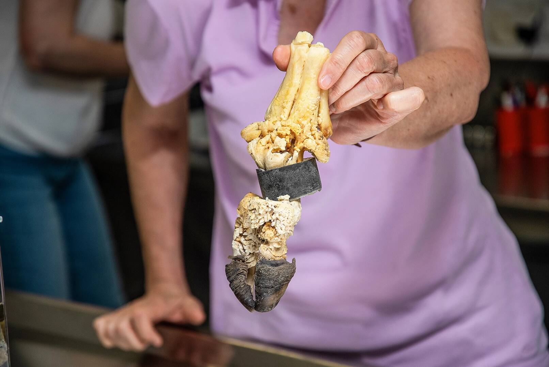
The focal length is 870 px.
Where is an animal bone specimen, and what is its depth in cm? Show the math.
Location: (271, 153)
Endpoints: (249, 309), (311, 36)
Size in the image = √((311 - 249)² + (309 - 36)²) = 280 px
Actual size ≈ 24.5 cm
Depth = focal length · actual size / size in the image = 870 · 24.5 / 280 = 76.1 cm
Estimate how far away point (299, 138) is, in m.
0.756
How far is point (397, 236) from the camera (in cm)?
112.5
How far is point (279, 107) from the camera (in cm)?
76.8
